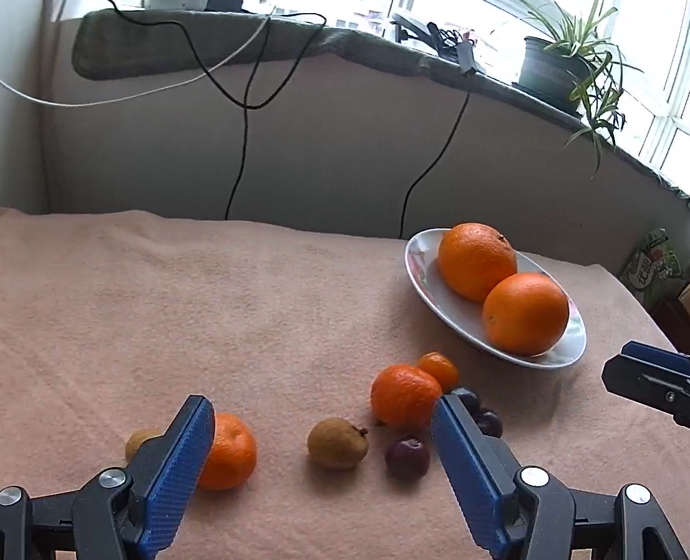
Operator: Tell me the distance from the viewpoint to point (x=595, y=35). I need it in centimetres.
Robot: 47.4 cm.
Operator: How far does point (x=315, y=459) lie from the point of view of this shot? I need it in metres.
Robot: 0.173 m.
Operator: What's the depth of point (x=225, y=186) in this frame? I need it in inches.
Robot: 17.6 in.
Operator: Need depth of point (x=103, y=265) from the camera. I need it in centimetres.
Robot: 24.8 cm.
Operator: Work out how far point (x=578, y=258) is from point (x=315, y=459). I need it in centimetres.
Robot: 75.6 cm.
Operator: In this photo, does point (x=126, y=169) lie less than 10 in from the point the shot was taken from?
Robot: Nope.
